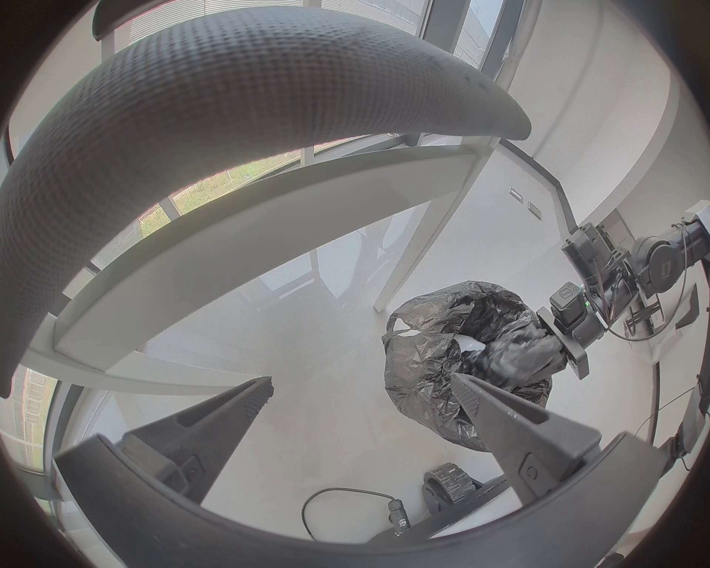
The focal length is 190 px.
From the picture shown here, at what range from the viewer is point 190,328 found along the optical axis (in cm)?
37.6

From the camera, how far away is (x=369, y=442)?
329 mm

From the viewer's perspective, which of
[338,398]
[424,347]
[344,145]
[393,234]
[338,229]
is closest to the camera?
[338,229]

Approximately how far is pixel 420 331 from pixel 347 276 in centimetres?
31.1

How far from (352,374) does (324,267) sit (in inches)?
10.95

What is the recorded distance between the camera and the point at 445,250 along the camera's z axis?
0.606 metres

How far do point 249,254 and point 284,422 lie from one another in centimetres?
39.9

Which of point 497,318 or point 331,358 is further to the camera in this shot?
point 331,358

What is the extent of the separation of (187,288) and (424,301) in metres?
0.250

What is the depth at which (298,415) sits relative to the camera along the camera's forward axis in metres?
0.338

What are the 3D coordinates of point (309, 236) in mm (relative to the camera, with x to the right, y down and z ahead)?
(-23, -24, 92)

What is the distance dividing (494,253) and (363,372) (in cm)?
66.8

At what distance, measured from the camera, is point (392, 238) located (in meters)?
0.594

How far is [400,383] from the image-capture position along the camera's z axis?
0.681ft

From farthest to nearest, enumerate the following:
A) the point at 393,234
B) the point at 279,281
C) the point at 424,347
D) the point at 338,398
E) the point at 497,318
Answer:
the point at 393,234
the point at 279,281
the point at 338,398
the point at 497,318
the point at 424,347

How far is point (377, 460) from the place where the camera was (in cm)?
31.2

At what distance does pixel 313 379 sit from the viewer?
37.7 cm

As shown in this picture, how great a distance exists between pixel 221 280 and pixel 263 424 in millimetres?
398

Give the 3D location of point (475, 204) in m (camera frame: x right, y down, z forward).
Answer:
(0.581, -0.392, 0.792)

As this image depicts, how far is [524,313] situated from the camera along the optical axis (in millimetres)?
241

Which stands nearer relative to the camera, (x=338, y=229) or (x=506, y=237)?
(x=338, y=229)

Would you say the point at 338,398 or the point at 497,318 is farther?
the point at 338,398

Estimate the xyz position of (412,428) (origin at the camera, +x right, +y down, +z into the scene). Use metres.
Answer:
(0.125, 0.315, 0.352)
